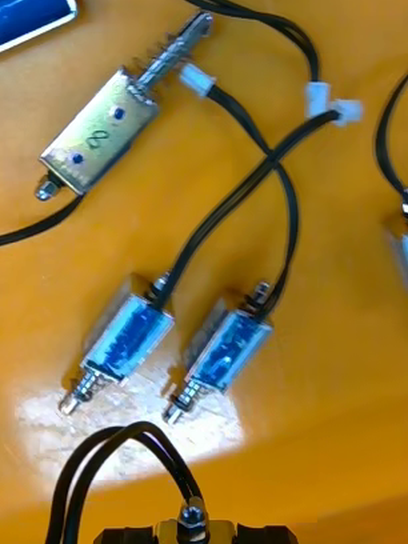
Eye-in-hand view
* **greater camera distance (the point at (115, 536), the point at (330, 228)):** The point at (330, 228)
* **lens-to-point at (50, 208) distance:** 5.8 inches
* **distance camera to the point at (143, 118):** 5.0 inches
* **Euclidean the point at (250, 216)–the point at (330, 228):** 1.0 inches
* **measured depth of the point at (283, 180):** 5.9 inches
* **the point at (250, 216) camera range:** 6.1 inches
